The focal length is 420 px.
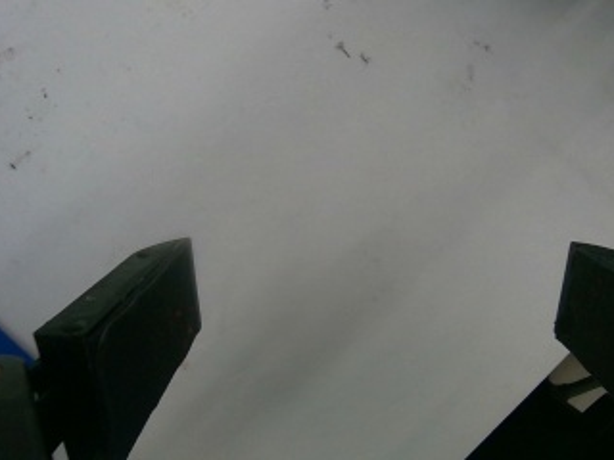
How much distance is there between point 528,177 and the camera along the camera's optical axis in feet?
0.645

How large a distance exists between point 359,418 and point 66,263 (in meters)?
0.148

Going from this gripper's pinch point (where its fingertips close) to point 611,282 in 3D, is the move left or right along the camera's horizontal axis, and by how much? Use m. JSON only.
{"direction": "right", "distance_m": 0.039}

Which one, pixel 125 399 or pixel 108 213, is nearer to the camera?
pixel 125 399

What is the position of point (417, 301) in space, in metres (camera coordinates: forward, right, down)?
(0.195, 0.053, 0.034)

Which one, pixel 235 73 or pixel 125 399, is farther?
pixel 235 73

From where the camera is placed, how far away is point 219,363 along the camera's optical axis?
189 millimetres

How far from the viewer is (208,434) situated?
18.9cm

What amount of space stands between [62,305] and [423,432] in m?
0.173

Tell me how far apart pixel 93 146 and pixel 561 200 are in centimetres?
21.8

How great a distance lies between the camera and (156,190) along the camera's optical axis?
18.4 centimetres

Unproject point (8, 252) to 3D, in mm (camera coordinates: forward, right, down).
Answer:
(181, -124, 9)

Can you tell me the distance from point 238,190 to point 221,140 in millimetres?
23

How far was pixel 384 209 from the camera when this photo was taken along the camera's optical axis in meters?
0.192

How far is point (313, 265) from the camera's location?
0.624ft

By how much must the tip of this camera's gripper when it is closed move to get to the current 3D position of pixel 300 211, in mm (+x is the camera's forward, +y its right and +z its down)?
(76, -20, -16)

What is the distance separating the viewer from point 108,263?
184mm

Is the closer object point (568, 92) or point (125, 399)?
point (125, 399)

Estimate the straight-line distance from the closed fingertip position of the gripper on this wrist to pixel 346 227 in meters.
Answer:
0.079

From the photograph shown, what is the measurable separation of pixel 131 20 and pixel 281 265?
0.398 ft

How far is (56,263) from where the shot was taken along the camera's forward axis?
182 millimetres

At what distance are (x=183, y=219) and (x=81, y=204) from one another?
1.65 inches

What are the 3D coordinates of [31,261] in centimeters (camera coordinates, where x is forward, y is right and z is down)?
(18.2, -11.5, 1.3)

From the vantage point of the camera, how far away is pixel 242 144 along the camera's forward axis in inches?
7.30

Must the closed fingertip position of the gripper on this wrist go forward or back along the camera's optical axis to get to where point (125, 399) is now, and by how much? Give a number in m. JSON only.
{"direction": "back", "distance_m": 0.044}
